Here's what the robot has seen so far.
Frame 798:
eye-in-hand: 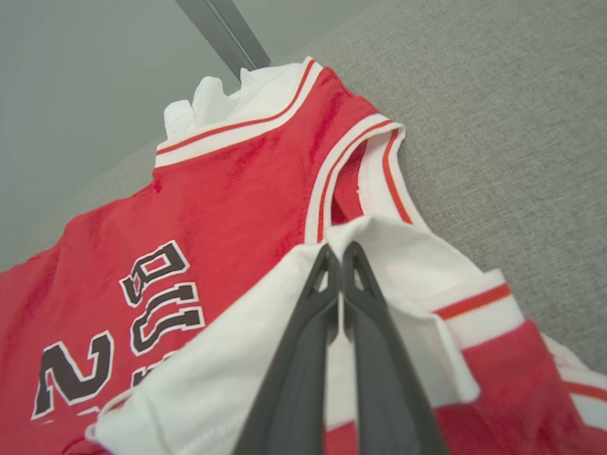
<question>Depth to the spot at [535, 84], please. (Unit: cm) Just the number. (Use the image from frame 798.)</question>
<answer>14.4</answer>
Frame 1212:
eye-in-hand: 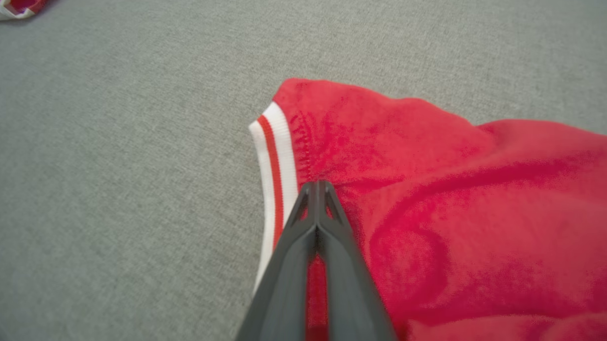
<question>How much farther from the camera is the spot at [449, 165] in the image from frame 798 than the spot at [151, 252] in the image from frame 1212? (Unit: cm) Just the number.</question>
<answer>4.1</answer>
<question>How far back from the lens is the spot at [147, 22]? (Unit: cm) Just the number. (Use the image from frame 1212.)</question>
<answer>18.9</answer>
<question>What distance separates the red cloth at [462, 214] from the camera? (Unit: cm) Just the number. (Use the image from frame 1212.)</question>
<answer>9.7</answer>
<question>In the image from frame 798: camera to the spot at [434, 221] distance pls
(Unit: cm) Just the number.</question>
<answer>13.7</answer>
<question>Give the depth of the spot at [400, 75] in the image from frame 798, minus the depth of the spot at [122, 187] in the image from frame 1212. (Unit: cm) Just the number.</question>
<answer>7.1</answer>
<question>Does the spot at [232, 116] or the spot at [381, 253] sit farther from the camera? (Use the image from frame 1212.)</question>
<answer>spot at [232, 116]</answer>
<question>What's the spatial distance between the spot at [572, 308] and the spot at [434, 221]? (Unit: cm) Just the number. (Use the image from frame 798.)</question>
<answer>6.0</answer>
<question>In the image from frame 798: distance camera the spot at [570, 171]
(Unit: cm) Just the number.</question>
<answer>11.9</answer>
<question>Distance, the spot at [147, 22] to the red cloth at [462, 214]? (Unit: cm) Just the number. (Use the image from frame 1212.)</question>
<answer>24.9</answer>
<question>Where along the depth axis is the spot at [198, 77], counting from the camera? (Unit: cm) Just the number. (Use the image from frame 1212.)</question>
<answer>15.0</answer>
